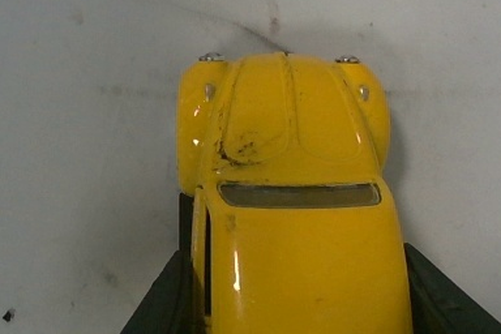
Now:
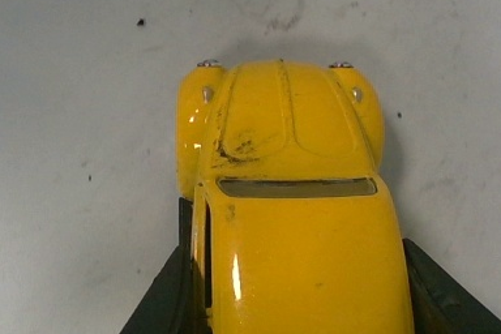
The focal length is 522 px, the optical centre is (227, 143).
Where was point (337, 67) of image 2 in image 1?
moved
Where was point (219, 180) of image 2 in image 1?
moved
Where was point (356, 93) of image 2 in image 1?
moved
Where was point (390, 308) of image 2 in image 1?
moved
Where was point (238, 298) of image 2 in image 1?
moved
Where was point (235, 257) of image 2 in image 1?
moved
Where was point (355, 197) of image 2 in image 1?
moved
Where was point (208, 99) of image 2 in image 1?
moved
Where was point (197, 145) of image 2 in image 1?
moved
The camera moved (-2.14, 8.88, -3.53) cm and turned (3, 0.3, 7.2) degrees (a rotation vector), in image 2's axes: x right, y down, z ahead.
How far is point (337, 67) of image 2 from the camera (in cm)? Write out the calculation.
Match in image 1: it moved, so can't triangulate
Estimated depth ≈ 11.8 cm
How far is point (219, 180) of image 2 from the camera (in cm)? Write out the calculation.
Match in image 1: it moved, so can't triangulate
Estimated depth ≈ 9.5 cm
